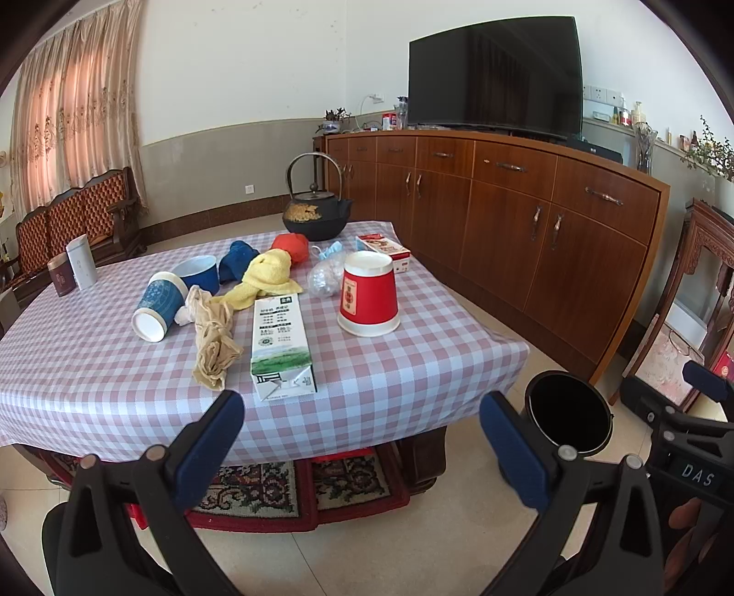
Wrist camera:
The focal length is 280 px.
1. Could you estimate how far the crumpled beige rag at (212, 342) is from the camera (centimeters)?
24.8 cm.
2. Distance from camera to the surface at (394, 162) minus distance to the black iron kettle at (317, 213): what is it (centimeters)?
87.6 cm.
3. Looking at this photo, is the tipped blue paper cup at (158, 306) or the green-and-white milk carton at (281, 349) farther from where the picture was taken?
The tipped blue paper cup.
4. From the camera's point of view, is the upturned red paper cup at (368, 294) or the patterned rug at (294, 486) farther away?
The patterned rug.
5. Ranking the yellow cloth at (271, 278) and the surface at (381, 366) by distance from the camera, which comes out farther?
The yellow cloth at (271, 278).
